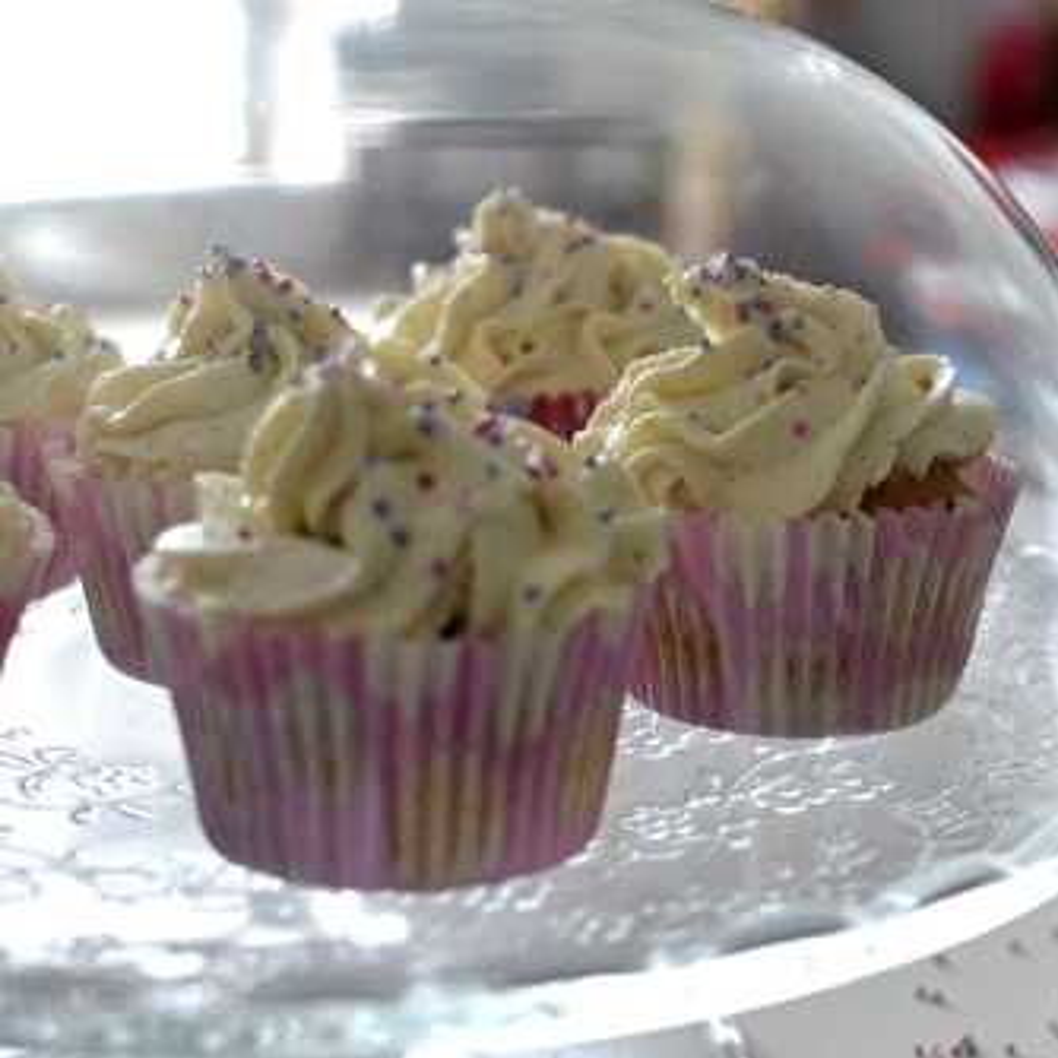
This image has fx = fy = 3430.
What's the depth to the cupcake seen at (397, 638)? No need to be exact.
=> Approximately 45cm
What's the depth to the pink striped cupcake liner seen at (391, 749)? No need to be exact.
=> Approximately 46cm
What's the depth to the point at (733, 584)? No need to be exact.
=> Approximately 53cm
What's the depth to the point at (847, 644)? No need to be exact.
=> Approximately 54cm
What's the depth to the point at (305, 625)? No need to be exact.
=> Approximately 46cm
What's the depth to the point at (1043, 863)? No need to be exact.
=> Approximately 45cm
